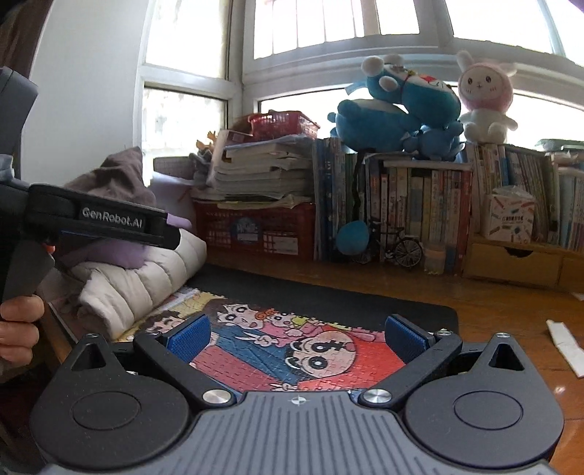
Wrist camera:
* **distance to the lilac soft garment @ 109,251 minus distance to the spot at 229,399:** 0.240 m
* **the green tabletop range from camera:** no green tabletop visible
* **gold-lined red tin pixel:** not in frame
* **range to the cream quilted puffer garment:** 0.326 m
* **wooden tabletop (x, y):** 474,304
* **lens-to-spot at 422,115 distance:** 0.521 m
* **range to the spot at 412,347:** 0.098 m
